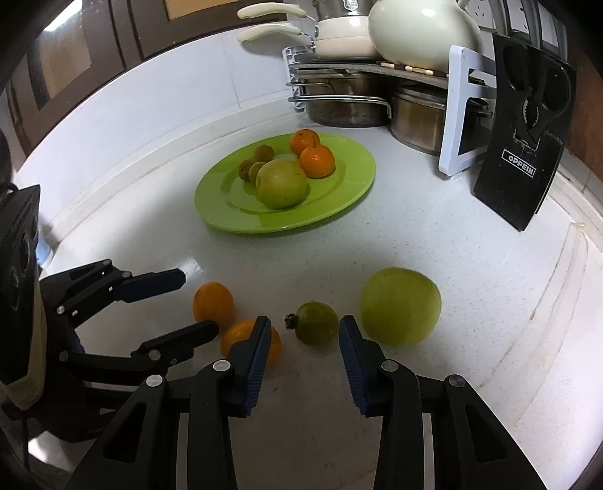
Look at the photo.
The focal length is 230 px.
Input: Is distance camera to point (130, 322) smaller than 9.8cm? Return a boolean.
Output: False
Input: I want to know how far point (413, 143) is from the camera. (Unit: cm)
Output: 29.0cm
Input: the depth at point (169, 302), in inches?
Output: 7.2in
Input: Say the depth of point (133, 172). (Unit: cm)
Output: 38.5cm
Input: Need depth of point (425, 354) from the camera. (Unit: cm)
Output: 12.8cm
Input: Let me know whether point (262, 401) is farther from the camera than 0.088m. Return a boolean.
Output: True
